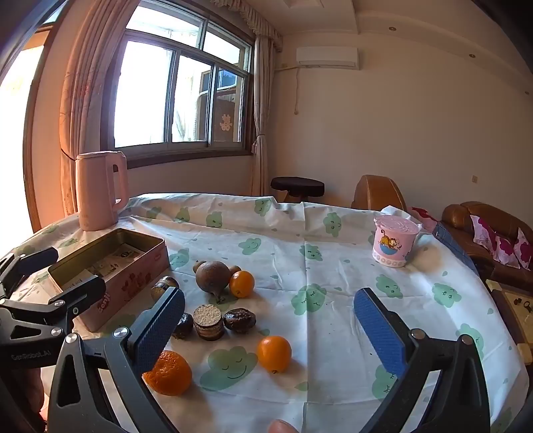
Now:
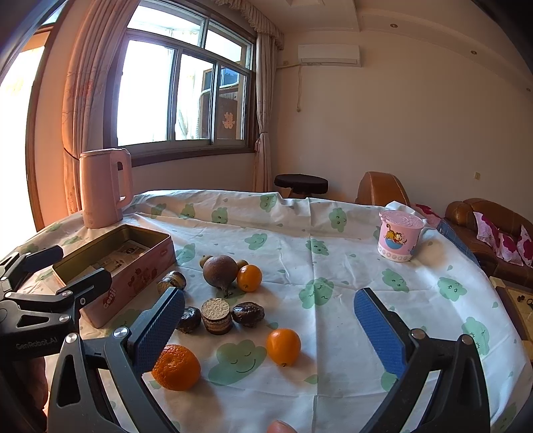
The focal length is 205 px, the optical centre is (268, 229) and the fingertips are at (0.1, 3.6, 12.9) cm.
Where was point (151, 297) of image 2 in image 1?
[144, 302]
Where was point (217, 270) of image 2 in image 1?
[210, 276]
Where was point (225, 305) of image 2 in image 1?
[217, 311]
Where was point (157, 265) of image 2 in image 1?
[151, 270]
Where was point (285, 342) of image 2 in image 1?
[276, 350]
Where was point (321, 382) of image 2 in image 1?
[311, 390]
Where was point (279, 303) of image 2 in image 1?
[271, 310]
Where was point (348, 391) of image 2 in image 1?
[339, 399]
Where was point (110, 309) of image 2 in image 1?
[105, 314]
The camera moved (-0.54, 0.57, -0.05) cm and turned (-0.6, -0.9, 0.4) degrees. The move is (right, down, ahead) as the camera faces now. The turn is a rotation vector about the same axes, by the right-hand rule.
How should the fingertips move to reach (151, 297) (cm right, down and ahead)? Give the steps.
Same point in image 1: (144, 302)
Lens distortion: too large to triangulate
Depth ≈ 23.8 cm
Right of the camera ≈ -16.3 cm
Down from the camera ≈ 9.4 cm
From the fingertips = (right, down, depth) − fingertips = (-16.3, 9.4, 23.8) − (0.1, 3.6, 12.9) = (-16.4, 5.8, 10.9) cm
Between the fingers? no
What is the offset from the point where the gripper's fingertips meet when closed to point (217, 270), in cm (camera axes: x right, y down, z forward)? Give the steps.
Same point in image 1: (210, 276)
Lens distortion: small
Without the rotation = (210, 276) rotated by (0.6, 0.9, -0.4) degrees = (214, 274)
Disparity in y = 274 − 270 = 4 px, too small to triangulate
Depth ≈ 25.5 cm
Right of the camera ≈ -6.6 cm
Down from the camera ≈ 5.4 cm
From the fingertips = (right, down, depth) − fingertips = (-6.6, 5.4, 25.5) − (0.1, 3.6, 12.9) = (-6.7, 1.8, 12.6) cm
Between the fingers? no
